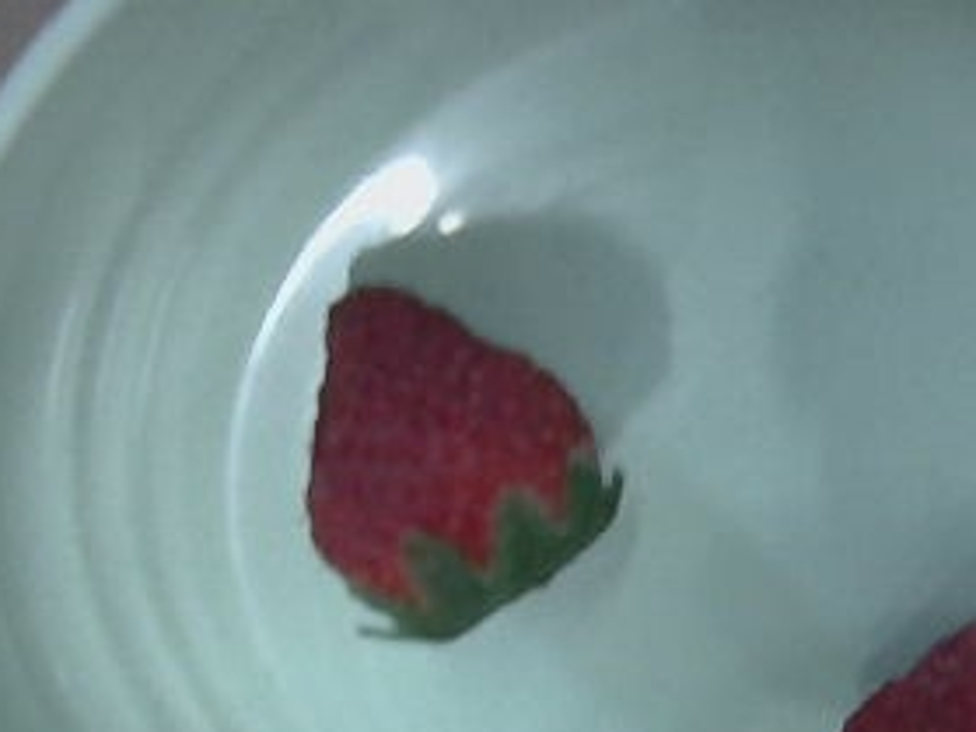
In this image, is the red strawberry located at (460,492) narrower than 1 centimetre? No
